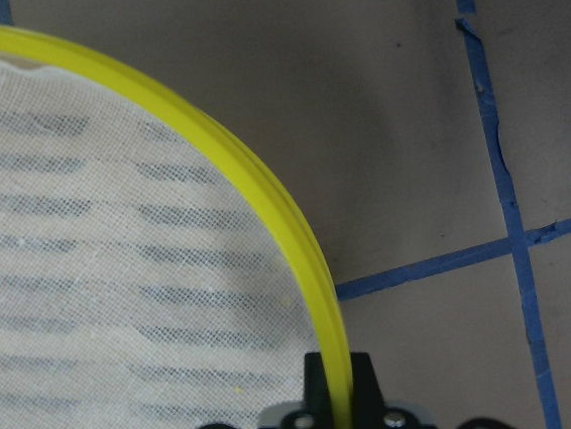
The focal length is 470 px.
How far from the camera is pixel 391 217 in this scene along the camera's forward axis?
265 millimetres

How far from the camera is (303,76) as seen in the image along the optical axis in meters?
0.255

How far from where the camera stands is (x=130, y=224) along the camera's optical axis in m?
0.160

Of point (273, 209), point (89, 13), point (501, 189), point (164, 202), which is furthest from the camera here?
point (501, 189)

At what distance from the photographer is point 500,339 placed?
276mm

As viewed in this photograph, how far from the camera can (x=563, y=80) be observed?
0.863 feet

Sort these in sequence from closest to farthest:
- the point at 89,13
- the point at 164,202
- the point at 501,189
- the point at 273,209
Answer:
the point at 273,209, the point at 164,202, the point at 89,13, the point at 501,189

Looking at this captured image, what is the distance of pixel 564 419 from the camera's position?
0.930 feet

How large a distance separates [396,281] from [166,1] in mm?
197

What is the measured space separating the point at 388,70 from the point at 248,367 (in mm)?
176

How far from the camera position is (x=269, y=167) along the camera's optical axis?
25.9 centimetres

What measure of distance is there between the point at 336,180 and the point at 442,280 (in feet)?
0.281

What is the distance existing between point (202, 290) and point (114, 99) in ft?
0.224

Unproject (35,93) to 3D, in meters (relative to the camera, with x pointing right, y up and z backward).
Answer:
(-0.078, 0.038, -0.148)

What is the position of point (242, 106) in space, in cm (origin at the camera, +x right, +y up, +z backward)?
(-2.3, 5.8, -25.4)

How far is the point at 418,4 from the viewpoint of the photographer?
0.254m

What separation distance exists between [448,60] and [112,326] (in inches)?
8.53

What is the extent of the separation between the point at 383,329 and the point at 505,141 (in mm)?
129

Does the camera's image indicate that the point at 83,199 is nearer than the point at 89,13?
Yes

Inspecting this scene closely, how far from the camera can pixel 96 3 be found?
9.65 inches

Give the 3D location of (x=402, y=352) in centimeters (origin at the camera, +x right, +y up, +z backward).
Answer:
(6.8, -8.1, -27.3)

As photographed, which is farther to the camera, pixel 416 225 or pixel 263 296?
pixel 416 225
